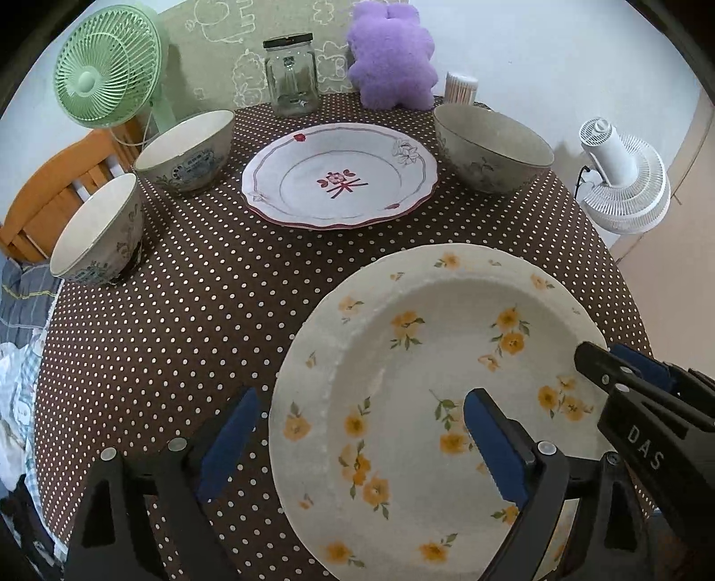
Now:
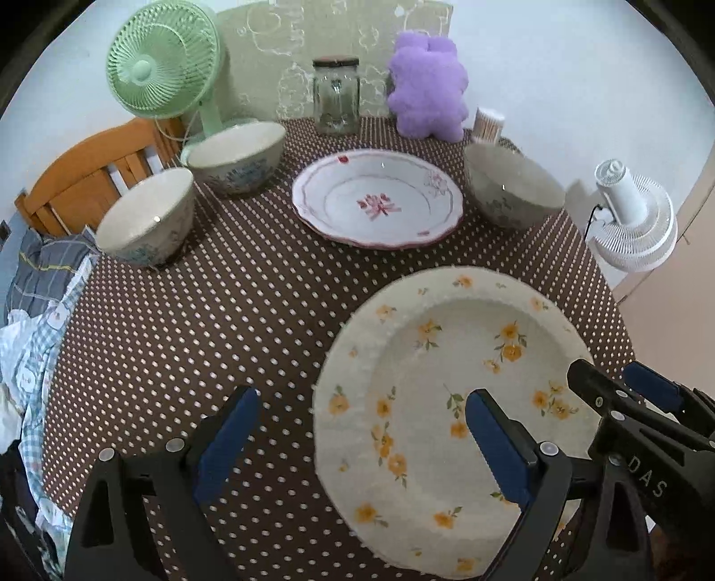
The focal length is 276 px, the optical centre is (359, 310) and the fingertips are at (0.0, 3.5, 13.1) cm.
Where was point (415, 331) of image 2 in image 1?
[390, 327]
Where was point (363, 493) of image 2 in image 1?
[332, 530]
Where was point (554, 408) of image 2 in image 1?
[565, 407]
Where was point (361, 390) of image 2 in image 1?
[322, 408]
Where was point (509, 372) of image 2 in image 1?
[509, 368]
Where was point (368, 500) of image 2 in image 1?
[339, 538]
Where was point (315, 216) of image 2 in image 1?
[268, 202]
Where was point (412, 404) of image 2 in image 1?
[391, 417]
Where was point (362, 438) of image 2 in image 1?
[327, 466]
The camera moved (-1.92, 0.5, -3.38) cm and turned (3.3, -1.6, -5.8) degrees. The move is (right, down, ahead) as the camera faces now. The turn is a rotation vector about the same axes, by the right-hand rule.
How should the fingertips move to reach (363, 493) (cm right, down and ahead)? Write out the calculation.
In image 1: (332, 530)
Lens distortion: too large to triangulate
Estimated depth: about 11.3 cm
Right of the camera: about 0.2 cm
Down from the camera: about 8.9 cm
From the fingertips = (right, down, depth) - fingertips = (0.2, 8.9, 11.3) - (0.0, 3.5, 13.1) = (0.2, 5.4, -1.8) cm
Is that point where the fingertips would close? no
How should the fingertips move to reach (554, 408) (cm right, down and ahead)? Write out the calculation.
In image 1: (565, 407)
Lens distortion: noticeable, but triangulation still works here
Without the rotation = (565, 407) rotated by (-3.3, 1.6, 5.8) degrees = (570, 449)
Disparity in y = 449 - 408 = 41 px
Pixels from centre = 449 - 310 = 139 px
Depth = (focal length * move down - pixels from centre * move ahead) / disparity = (276 * 0.5 - 139 * (-3.38)) / 41 = (138 - (-469.82)) / 41 = 607.82 / 41 = 14.8 cm
Right of the camera: about 13.6 cm
Down from the camera: about 6.8 cm
From the fingertips = (right, down, depth) - fingertips = (13.6, 6.8, 14.8) - (0.0, 3.5, 13.1) = (13.6, 3.3, 1.7) cm
Is that point where the fingertips would close? no
